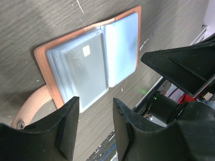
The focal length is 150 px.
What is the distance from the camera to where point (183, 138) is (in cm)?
3.3

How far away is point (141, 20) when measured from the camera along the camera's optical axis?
223 millimetres

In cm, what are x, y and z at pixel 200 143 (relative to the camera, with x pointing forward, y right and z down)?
(3.2, 2.0, 1.4)

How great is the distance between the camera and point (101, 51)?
17.1cm

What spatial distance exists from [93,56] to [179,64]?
4.16 inches

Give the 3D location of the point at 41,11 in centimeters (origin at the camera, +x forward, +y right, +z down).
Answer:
(11.7, -5.5, -5.8)

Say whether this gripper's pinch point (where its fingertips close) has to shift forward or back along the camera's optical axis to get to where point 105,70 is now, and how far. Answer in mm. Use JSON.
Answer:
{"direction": "forward", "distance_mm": 46}

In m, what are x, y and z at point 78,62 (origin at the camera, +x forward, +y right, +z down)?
(0.155, -0.032, -0.019)

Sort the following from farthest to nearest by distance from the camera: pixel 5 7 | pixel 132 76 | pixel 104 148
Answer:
pixel 104 148 → pixel 132 76 → pixel 5 7

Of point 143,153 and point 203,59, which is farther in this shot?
point 203,59

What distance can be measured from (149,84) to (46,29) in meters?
0.282

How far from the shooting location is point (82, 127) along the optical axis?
234 mm

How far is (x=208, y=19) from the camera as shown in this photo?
0.446 meters

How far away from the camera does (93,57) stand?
0.552 feet

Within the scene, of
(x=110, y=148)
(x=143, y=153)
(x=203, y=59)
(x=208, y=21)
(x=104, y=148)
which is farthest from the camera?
(x=208, y=21)

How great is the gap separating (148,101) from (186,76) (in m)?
0.201

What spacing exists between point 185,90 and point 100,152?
0.238 m

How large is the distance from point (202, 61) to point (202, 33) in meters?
0.385

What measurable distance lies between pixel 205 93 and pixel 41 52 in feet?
0.612

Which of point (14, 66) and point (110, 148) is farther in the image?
point (110, 148)

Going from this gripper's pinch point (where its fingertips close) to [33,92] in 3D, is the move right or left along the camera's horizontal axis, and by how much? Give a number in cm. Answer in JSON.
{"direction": "left", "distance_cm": 6.2}

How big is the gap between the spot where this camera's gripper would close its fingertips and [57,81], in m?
0.044

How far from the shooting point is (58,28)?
5.26 inches

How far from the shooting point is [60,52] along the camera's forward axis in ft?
0.440

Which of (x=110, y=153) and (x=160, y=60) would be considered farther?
(x=110, y=153)

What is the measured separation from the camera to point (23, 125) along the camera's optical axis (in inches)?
5.33

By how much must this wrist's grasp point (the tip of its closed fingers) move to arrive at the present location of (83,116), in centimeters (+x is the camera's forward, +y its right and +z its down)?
(7.4, -2.4, 3.7)
